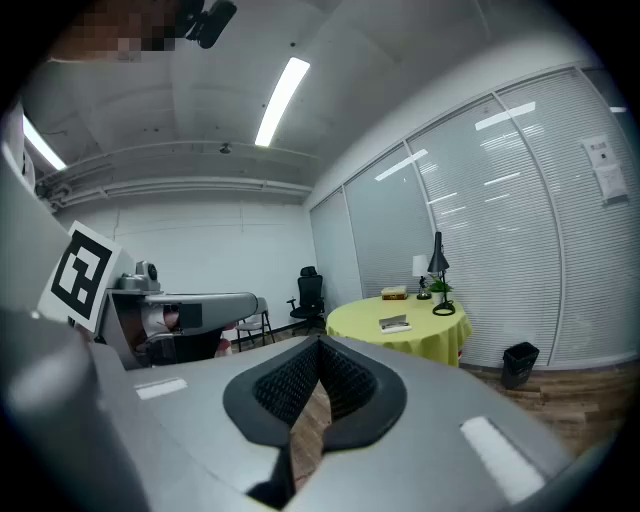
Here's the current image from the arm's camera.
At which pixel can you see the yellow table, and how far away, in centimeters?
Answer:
(435, 338), 55 centimetres
